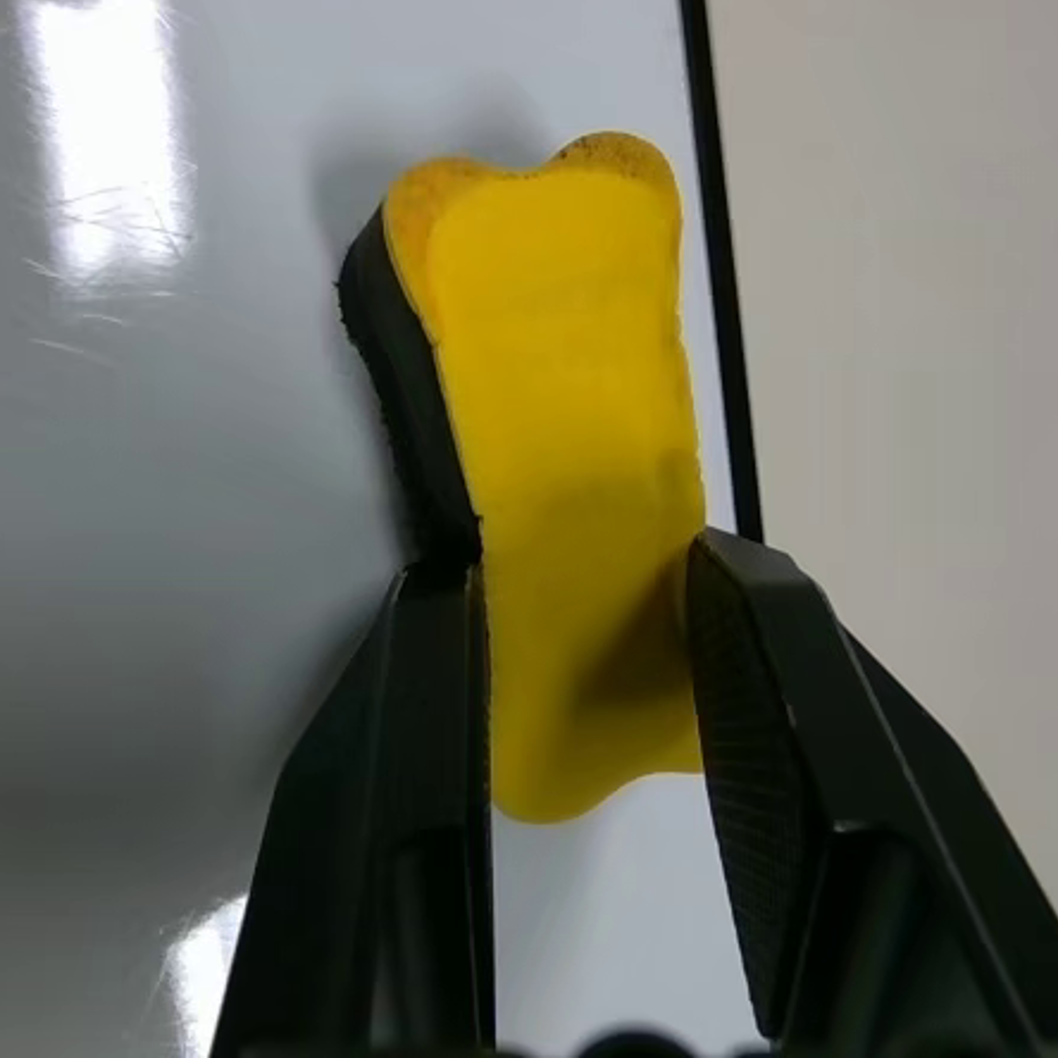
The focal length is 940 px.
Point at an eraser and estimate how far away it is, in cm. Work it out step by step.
Pixel: (551, 489)
Endpoints: (497, 171), (595, 804)
Span in pixels = sqrt((595 - 497)**2 + (804 - 171)**2) = 641 px
Actual span ~ 6.6 cm
Depth = focal length * actual span / span in pixels = 940 * 6.6 / 641 = 9.7 cm
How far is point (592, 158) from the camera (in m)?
0.095
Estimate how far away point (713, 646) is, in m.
0.087
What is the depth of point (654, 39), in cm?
11.4
